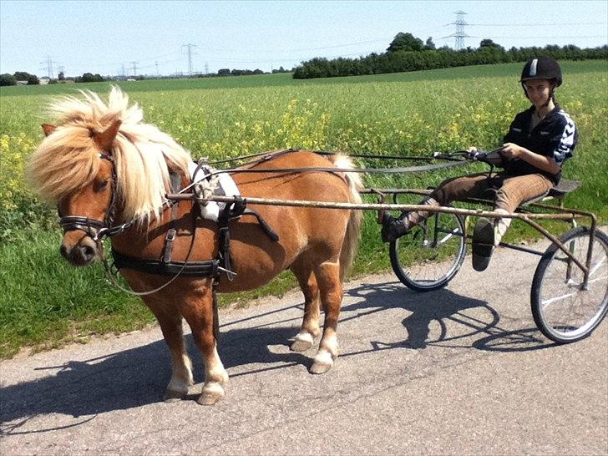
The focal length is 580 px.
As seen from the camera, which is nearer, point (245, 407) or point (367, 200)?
point (245, 407)

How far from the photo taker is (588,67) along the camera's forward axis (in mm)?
50625

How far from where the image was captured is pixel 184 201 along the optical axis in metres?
3.36

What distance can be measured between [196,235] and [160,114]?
12516mm

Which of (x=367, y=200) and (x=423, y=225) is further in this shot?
(x=367, y=200)

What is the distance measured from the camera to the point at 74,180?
9.28 ft

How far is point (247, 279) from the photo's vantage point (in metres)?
3.76

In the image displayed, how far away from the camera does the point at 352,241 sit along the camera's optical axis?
4.55 metres

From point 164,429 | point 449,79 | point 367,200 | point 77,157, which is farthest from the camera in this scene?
point 449,79

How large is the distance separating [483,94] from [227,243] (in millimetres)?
17950

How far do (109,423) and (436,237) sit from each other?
3.16m

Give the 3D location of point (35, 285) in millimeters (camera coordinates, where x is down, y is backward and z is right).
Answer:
(504, -5098, -2366)

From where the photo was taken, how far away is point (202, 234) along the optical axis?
3.42 m

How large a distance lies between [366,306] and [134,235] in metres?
2.68

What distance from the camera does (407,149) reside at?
10695mm

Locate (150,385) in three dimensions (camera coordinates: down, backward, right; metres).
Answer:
(1.07, -3.93, -1.04)

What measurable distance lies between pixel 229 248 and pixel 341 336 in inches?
61.9

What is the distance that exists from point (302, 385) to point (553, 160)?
8.54ft

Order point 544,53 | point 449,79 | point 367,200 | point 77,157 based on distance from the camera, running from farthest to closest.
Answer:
1. point 544,53
2. point 449,79
3. point 367,200
4. point 77,157

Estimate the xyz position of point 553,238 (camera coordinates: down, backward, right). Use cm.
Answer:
(8, -444, 191)

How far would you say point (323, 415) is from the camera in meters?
3.50

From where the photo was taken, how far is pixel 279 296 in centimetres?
554
